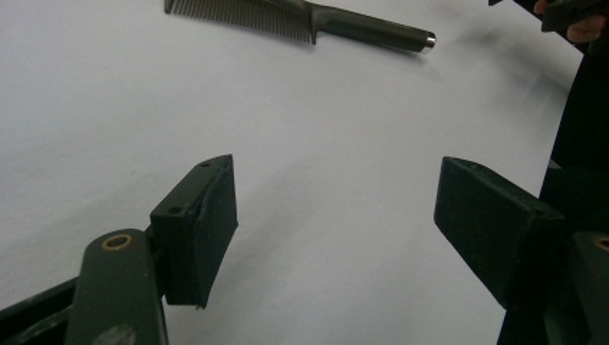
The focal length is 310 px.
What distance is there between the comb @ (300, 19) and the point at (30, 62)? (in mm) 173 millimetres
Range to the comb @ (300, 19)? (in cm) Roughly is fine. 24 centimetres
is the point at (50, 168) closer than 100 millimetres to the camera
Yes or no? No
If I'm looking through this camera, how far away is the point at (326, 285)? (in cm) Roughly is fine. 15 centimetres
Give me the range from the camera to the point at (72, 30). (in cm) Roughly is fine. 17 centimetres
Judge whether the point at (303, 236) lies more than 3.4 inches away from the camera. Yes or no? Yes
